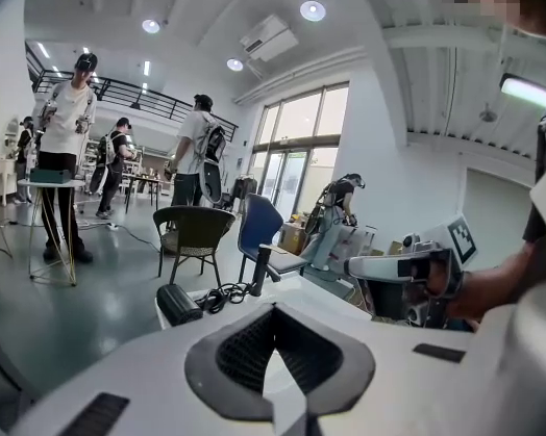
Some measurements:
Question: Which one is more in the foreground, the black hair dryer at [179, 304] or pixel [385, 220]?
[a] the black hair dryer at [179, 304]
[b] pixel [385, 220]
Answer: a

Question: Work out how far pixel [380, 244] is from the camera's viewpoint.
[a] 4.95 meters
[b] 2.40 meters
Answer: b

Question: Can you tell how far pixel [383, 174] is from the camera?
[a] 0.58 meters
[b] 1.19 meters
[c] 2.43 meters
Answer: c

Question: Camera distance of pixel [292, 142]?
[a] 4.21 meters
[b] 9.16 meters
Answer: a

Question: Give me the direct distance from pixel [380, 244] to the black hair dryer at [179, 304].
[a] 2.96 meters
[b] 1.39 meters
Answer: a

Question: What's the distance to pixel [320, 92] from the camera position?
[a] 2.27 meters
[b] 3.75 meters
[c] 0.83 meters
[d] 1.38 meters
Answer: b

